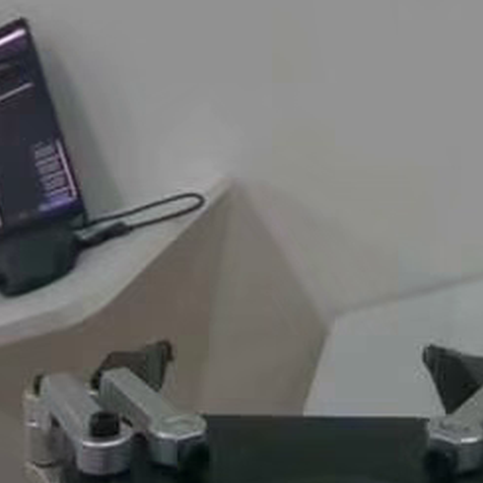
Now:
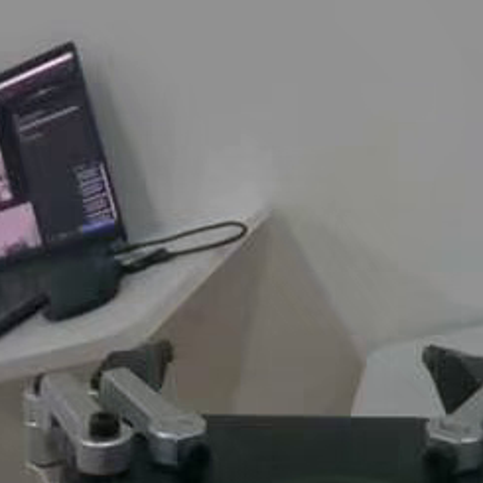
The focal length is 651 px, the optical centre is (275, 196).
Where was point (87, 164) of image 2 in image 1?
[44, 142]
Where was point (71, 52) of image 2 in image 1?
[24, 28]
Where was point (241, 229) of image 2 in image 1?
[199, 200]
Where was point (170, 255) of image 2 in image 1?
[128, 228]
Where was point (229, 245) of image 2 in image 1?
[188, 215]
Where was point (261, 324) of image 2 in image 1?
[225, 296]
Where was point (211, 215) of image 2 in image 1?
[170, 188]
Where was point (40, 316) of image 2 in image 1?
out of view
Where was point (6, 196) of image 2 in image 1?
out of view
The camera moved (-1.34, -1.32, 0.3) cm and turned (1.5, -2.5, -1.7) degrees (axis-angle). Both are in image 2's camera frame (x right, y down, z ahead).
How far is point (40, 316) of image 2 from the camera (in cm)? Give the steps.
Match in image 1: out of view, so can't triangulate
Depth by eye ≈ 60.0 cm
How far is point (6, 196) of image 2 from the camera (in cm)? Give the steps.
Match in image 1: out of view, so can't triangulate
Depth by eye ≈ 84.7 cm
